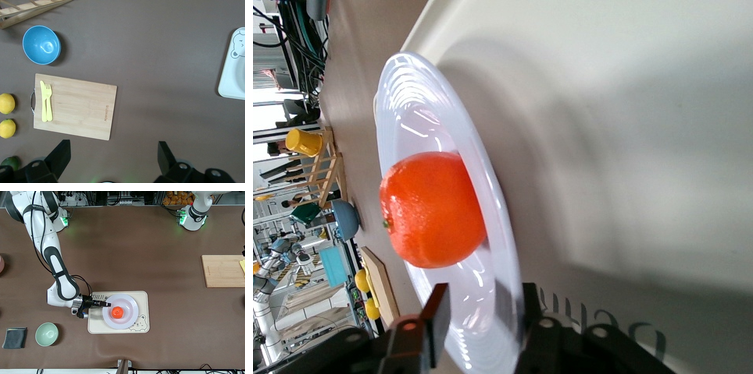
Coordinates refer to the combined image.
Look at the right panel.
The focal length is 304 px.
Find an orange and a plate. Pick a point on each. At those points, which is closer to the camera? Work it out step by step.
Orange: pixel (433, 211), depth: about 16.1 cm
Plate: pixel (410, 117), depth: about 21.7 cm
Comparison: 16.1 < 21.7
Closer to the camera: orange
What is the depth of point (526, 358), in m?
0.090
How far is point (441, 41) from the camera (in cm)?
20.2
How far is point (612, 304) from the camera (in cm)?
13.6
